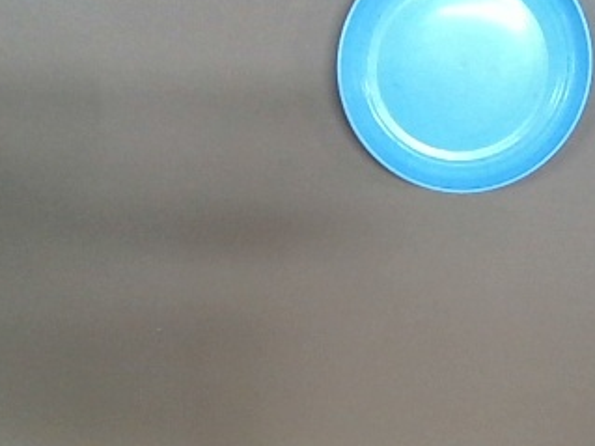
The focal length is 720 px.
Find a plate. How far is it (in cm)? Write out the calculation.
Position in the image: (465, 45)
Opposite edges: (338, 63), (592, 63)
Size in the image = 592 - 338 = 254 px
Real size ≈ 19.7 cm
Depth = focal length · real size / size in the image = 720 · 19.7 / 254 = 55.8 cm
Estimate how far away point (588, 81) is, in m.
0.56
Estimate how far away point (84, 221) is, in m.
0.63
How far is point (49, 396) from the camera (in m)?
0.68
